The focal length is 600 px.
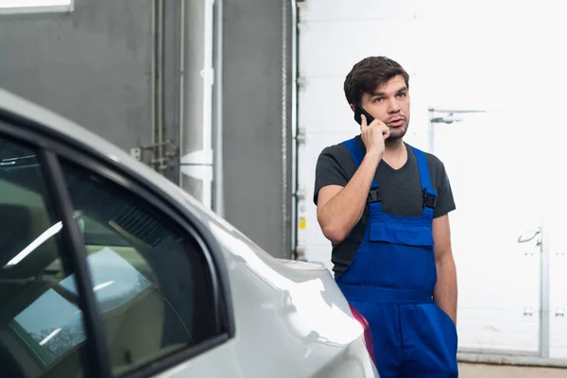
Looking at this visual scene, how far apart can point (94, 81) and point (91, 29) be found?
490 mm

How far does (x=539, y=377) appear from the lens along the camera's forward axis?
15.6 feet

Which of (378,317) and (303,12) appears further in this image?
(303,12)

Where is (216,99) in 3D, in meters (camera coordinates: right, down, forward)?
(-0.59, -0.79, 5.36)

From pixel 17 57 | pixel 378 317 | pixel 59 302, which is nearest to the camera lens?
pixel 59 302

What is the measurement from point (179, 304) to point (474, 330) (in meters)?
4.47

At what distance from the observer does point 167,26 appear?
560 cm

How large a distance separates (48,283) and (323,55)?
452cm

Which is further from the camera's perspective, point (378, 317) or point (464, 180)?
point (464, 180)

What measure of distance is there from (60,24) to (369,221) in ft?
15.4

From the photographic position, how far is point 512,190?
5020mm

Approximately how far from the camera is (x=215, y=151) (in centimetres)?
535

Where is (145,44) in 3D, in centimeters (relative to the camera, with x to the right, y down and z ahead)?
(-129, -134, 561)

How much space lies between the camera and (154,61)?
5570 millimetres

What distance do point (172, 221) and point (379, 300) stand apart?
110cm

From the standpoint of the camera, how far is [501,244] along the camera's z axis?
5.03 metres

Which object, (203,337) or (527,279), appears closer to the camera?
(203,337)

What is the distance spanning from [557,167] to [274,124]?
2402mm

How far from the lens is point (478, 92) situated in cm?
509

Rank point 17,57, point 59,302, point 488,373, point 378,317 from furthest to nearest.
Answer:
point 17,57 → point 488,373 → point 378,317 → point 59,302

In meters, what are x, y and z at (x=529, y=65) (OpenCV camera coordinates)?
(2.05, -1.03, 5.02)

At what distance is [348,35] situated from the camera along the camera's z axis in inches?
202

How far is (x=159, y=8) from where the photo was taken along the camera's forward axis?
18.3ft
